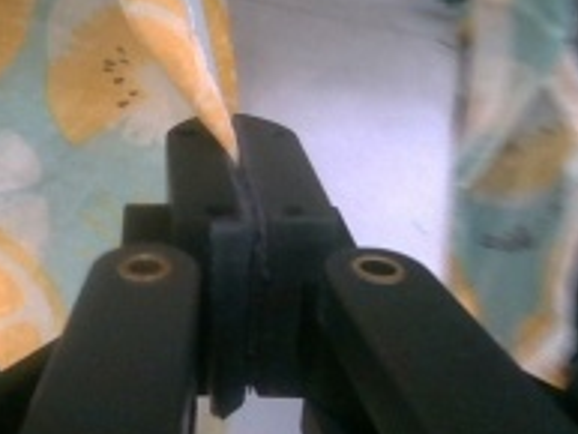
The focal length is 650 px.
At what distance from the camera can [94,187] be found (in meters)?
0.141

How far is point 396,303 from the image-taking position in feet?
0.254

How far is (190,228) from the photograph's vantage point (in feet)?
0.290

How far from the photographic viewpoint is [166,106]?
14.8 cm

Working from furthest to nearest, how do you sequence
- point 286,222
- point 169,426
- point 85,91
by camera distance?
point 85,91, point 286,222, point 169,426

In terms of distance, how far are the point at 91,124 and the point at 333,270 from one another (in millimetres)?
86

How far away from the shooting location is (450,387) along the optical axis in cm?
6.5

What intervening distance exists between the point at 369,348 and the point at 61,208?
0.092m

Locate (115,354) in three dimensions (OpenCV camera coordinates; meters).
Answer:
(-0.018, 0.014, 0.064)

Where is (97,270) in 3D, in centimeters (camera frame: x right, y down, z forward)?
(-2.4, 0.7, 7.8)

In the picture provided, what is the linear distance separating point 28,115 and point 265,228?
83mm

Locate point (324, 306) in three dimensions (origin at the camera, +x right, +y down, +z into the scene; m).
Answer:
(0.004, 0.011, 0.083)

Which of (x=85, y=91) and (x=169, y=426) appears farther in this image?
(x=85, y=91)

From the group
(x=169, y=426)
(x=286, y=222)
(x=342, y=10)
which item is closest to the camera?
(x=169, y=426)

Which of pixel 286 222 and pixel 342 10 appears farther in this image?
pixel 342 10

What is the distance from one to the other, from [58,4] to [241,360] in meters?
0.105

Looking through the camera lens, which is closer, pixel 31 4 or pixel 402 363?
pixel 402 363

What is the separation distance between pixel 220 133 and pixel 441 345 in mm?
58

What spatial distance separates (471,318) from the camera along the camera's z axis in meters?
0.076

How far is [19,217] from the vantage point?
137 millimetres

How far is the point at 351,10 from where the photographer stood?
0.571ft

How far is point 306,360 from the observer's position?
3.61 inches
